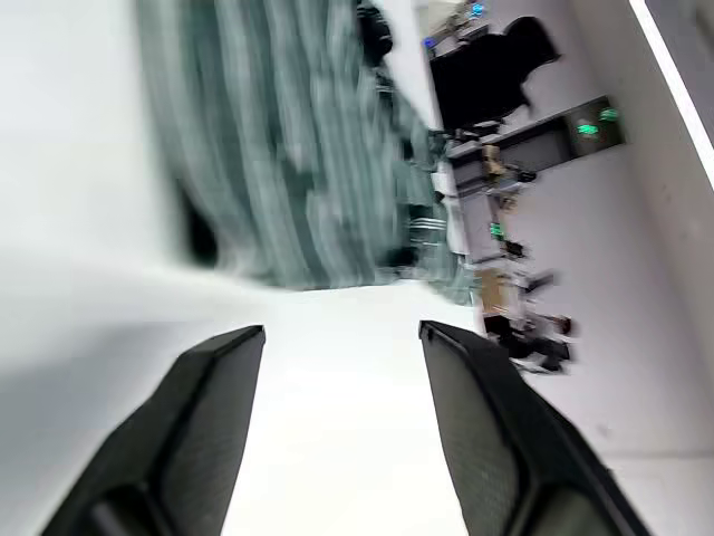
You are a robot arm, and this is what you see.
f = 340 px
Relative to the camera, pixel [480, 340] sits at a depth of 7.9 centimeters.
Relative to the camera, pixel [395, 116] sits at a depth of 37.9 centimeters.
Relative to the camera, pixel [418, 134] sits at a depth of 43.9 centimeters.
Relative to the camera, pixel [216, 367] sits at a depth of 7.1 centimeters.
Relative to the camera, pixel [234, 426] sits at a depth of 8.1 centimeters.
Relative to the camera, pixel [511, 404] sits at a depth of 6.1 centimeters.
